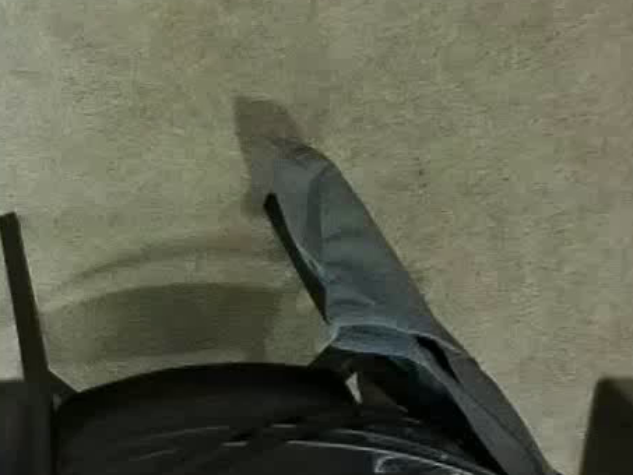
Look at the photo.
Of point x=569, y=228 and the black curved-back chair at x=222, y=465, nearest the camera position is the black curved-back chair at x=222, y=465.
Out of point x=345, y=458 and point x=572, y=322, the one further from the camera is point x=572, y=322.
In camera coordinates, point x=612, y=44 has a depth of 5.5 ft.
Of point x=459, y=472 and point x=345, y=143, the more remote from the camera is point x=345, y=143.
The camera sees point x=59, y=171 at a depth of 4.7 ft.
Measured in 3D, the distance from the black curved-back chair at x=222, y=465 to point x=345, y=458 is 0.3 ft.
